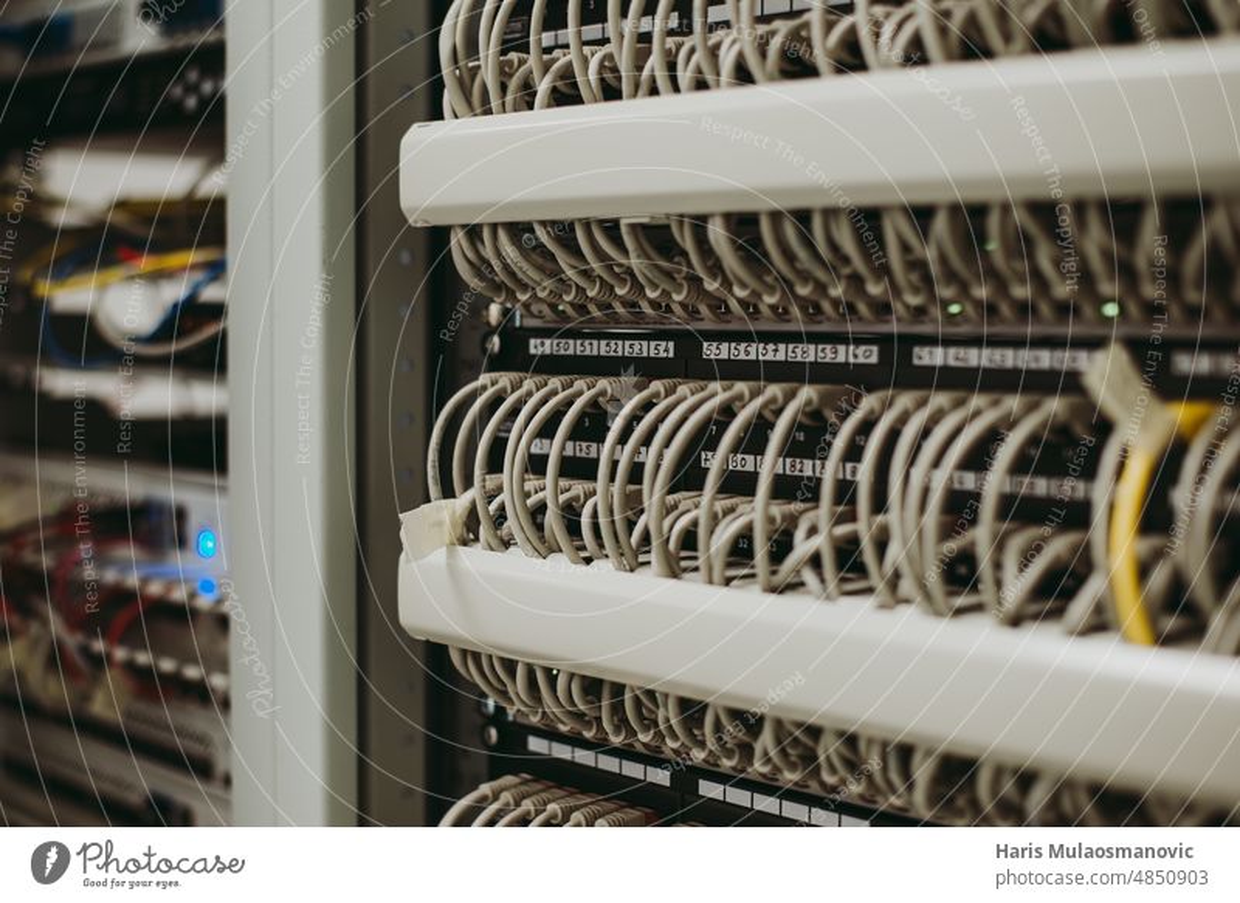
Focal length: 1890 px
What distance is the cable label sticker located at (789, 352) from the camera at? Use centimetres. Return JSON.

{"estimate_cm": 83.6}

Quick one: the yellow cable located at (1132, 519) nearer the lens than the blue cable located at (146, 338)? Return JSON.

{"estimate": true}

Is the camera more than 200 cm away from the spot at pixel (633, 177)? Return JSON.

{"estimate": false}

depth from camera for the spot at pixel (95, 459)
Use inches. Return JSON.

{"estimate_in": 43.7}

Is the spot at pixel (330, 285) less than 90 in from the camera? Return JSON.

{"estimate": true}

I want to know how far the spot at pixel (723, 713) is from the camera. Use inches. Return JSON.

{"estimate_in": 31.5}

